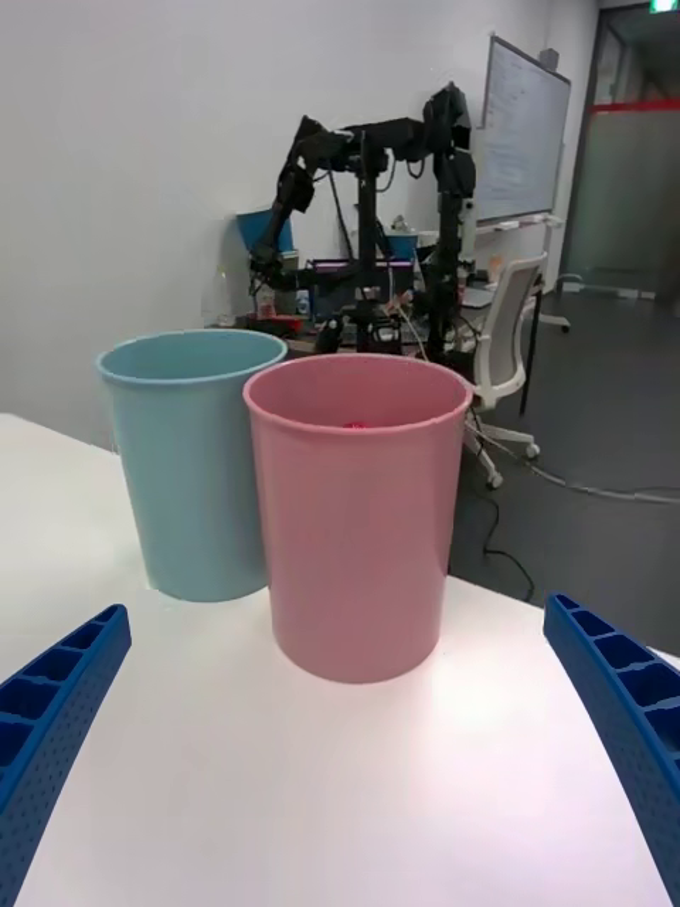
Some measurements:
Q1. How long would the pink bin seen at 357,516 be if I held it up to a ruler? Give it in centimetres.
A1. about 26.7 cm

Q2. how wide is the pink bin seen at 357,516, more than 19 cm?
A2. nope

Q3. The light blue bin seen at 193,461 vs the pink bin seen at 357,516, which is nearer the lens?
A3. the pink bin

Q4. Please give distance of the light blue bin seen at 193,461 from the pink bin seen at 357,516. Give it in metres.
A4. about 0.165 m

